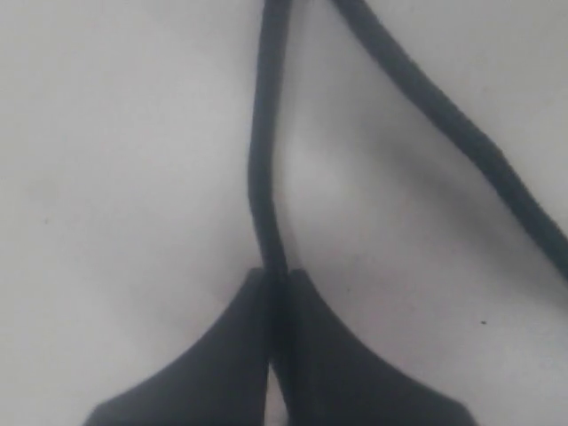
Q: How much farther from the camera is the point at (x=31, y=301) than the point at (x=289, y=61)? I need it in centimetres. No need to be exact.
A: ~3 cm.
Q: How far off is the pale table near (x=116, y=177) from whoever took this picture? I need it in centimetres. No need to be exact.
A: ~12 cm.
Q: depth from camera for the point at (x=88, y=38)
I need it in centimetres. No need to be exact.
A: ~12 cm.
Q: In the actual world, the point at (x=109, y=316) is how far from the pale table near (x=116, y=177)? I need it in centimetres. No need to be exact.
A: ~4 cm.
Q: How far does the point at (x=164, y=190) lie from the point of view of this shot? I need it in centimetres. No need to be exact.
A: ~12 cm.
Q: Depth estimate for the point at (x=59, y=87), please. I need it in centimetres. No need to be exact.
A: ~12 cm.
